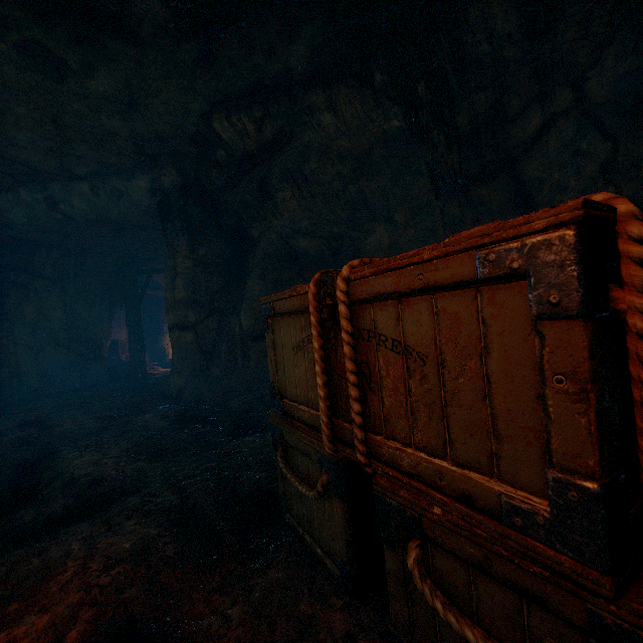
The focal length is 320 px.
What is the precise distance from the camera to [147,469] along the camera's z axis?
3.65 m

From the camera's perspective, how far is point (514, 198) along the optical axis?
15.2 feet

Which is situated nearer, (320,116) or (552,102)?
(552,102)

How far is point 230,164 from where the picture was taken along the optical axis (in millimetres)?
5902

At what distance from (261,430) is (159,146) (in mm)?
5636

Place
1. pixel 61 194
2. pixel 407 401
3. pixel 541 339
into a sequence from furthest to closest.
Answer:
pixel 61 194, pixel 407 401, pixel 541 339

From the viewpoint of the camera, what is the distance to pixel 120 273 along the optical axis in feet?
39.4

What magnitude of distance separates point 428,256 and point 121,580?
2415 millimetres

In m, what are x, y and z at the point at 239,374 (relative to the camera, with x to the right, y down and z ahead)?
(-1.71, 1.10, 6.71)

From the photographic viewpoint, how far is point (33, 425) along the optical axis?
6.29 m

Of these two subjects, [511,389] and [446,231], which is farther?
[446,231]

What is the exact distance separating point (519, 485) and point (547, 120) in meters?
4.91

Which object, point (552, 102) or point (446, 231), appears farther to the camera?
point (446, 231)

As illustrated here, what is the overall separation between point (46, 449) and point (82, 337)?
743cm

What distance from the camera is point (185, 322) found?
6895 mm

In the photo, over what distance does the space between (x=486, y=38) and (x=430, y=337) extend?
4598 mm

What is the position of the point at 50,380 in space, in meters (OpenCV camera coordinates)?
(-8.01, 1.74, 9.52)

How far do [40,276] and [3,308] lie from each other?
1.37 meters

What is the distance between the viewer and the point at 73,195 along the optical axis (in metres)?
7.44

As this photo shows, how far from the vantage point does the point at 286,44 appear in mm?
4172

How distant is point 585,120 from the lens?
12.3 feet

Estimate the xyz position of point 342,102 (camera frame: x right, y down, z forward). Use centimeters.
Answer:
(31, -331, 488)

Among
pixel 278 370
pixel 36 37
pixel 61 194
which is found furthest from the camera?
pixel 61 194
